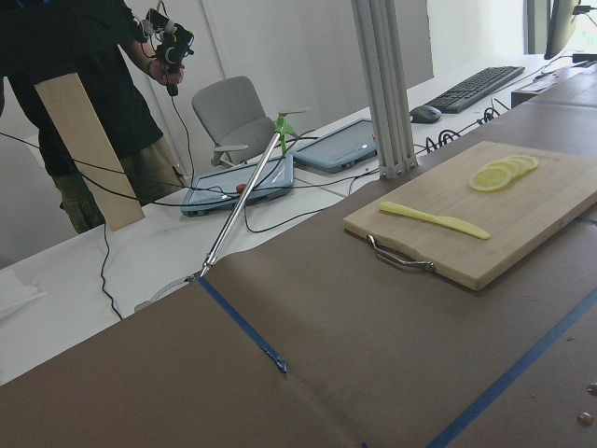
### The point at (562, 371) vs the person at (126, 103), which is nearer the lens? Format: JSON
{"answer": "point at (562, 371)"}

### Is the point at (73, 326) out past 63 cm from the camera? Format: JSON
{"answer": true}

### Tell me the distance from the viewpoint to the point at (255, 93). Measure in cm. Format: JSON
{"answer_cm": 233}

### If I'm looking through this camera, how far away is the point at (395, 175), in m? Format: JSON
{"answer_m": 0.74}

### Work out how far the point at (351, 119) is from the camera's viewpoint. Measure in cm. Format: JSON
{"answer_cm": 142}

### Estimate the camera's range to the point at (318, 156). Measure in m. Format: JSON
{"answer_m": 1.17}

